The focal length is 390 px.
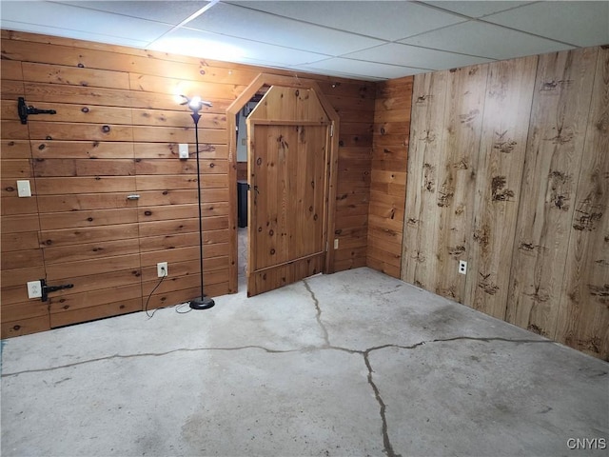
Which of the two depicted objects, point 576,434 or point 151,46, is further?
point 151,46

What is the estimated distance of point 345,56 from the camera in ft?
10.1

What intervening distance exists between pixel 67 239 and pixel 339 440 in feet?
7.92

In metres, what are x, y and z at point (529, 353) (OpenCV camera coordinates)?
(1.65, 0.92, 2.89)

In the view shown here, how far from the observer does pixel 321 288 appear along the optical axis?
408cm

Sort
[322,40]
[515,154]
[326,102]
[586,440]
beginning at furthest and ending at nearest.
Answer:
1. [326,102]
2. [515,154]
3. [322,40]
4. [586,440]

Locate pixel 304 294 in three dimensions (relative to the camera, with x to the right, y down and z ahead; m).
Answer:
(0.00, 0.66, 3.92)

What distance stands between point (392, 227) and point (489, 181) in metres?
1.26

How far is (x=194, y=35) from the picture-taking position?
8.45ft

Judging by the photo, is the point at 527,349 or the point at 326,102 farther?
the point at 326,102

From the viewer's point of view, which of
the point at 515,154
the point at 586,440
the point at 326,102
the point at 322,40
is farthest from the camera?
the point at 326,102

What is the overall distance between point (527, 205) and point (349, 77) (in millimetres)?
2157

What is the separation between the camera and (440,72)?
3.71 m

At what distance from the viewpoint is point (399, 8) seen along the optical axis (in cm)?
191

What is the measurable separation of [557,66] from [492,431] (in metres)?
2.53

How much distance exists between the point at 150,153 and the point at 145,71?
24.8 inches

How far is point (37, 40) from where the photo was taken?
268 centimetres

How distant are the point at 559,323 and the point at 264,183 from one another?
270 cm

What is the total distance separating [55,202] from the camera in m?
2.90

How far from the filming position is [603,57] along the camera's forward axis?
8.63 ft

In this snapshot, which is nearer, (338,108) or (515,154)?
(515,154)

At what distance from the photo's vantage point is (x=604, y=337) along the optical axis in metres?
2.79

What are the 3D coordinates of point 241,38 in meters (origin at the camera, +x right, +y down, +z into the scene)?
(-0.41, -1.24, 2.58)
